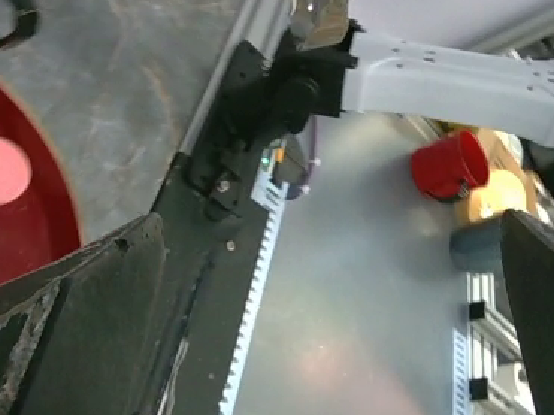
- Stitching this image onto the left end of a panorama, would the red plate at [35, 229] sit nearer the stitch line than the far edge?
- No.
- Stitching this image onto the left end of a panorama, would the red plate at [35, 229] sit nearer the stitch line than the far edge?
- No.
